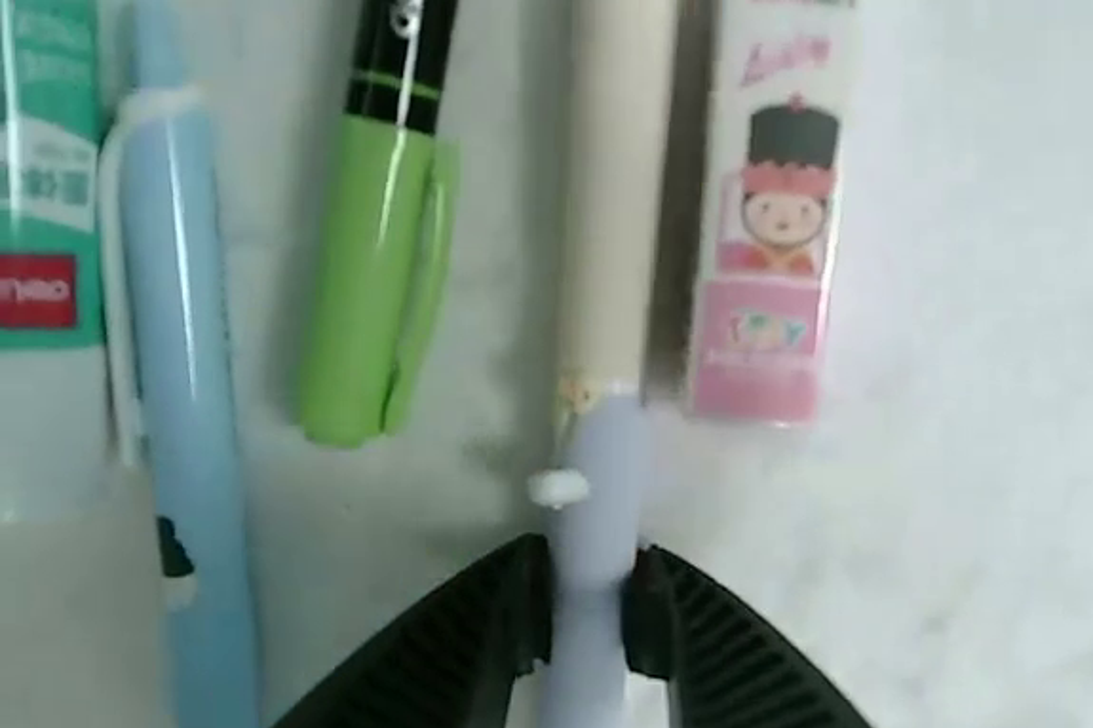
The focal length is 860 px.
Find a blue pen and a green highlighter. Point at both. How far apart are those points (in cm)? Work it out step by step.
Blue pen: at (162, 248), depth ≈ 14.1 cm
Green highlighter: at (386, 242), depth ≈ 13.8 cm
Offset in the image plane ≈ 3.7 cm
Depth offset = 14.1 − 13.8 = 0.3 cm
Total distance = √(offset in the image plane² + depth offset²) = √(3.7² + 0.3²) = 3.7 cm
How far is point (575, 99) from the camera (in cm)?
13.4
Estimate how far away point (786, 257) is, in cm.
13.2
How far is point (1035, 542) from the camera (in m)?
0.151
